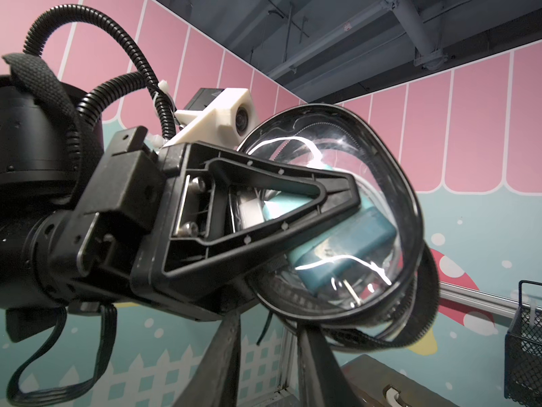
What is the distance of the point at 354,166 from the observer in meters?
0.105

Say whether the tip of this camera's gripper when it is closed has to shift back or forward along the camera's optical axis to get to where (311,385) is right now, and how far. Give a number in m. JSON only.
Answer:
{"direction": "back", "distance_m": 0.027}

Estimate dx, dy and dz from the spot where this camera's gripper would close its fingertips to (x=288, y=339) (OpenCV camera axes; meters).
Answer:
(0.061, 0.399, 0.720)

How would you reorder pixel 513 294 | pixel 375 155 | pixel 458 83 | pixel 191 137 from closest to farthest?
pixel 375 155
pixel 191 137
pixel 513 294
pixel 458 83

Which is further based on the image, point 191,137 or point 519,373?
point 519,373

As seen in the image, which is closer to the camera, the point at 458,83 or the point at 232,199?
the point at 232,199

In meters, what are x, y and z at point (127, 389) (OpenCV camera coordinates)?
(-0.328, 0.393, 0.518)

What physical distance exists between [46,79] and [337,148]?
0.524 ft

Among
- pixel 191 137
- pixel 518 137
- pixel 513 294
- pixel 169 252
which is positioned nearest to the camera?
pixel 169 252

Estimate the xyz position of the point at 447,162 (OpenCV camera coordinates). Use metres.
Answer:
(0.435, -0.094, 0.571)

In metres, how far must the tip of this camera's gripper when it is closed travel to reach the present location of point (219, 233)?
0.042

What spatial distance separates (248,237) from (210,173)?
0.113 feet

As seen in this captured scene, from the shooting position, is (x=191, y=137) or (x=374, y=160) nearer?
(x=374, y=160)

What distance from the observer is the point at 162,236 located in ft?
0.275

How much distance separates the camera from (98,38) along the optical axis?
1.490ft

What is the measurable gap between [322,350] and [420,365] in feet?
2.126

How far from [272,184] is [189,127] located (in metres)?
0.074

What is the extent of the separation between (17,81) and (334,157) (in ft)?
0.572

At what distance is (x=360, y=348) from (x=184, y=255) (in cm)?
7.5

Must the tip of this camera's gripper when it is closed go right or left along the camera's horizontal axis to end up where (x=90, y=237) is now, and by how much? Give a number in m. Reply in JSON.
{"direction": "left", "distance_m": 0.056}

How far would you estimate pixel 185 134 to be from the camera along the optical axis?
13.9 centimetres

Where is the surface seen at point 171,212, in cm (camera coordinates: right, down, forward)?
(-3.9, 0.3, 8.9)

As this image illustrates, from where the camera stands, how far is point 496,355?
0.455 m

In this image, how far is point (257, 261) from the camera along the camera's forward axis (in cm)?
8.8

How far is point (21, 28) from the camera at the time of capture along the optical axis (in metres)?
0.384

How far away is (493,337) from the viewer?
1.515 ft

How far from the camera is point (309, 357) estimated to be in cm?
7.2
